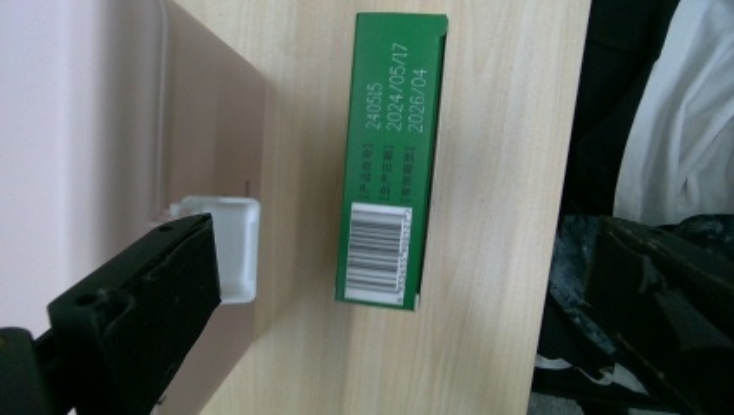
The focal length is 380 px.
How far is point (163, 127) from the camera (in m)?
0.14
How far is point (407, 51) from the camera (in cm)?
11.4
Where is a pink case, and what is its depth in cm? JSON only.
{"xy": [89, 130], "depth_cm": 12.1}
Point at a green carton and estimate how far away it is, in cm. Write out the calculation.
Position in the image: (393, 165)
Endpoints: (347, 155), (433, 163)
Size in pixels = sqrt((433 - 347)^2 + (163 - 155)^2) = 86 px
Real size: about 2.7 cm
Depth = focal length * real size / size in pixels = 380 * 2.7 / 86 = 11.9 cm
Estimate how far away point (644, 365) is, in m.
0.07
